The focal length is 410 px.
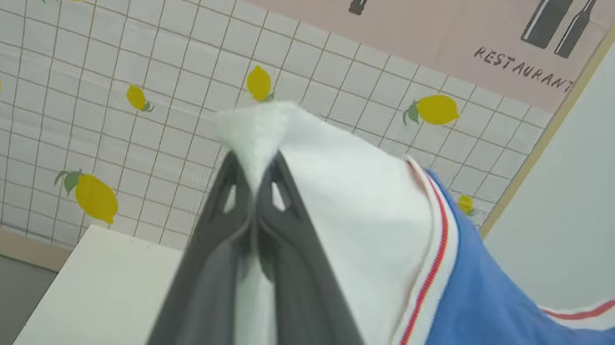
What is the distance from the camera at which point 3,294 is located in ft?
2.202

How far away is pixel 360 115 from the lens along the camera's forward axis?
673mm

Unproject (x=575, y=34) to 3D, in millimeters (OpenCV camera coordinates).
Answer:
(400, -209, 656)

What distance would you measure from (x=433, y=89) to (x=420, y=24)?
0.348 feet

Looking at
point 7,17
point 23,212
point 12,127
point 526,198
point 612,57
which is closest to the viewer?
point 7,17

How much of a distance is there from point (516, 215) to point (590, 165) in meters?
0.186

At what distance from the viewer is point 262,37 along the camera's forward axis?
1.945 feet

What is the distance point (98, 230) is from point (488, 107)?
70.5 centimetres

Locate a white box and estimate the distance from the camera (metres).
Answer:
(98,312), 0.582 metres

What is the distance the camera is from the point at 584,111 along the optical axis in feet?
3.047

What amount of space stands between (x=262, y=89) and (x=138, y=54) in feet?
0.657

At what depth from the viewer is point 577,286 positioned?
116.8 centimetres

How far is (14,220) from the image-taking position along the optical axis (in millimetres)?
694

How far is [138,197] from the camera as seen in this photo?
698 millimetres

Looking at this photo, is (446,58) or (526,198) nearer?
(446,58)

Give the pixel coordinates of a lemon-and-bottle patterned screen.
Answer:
[82,54]

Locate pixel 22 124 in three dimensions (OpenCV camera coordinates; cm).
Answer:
(-47.4, -7.7, 60.7)

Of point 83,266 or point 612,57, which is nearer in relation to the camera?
point 83,266

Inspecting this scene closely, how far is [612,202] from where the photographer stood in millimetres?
1052
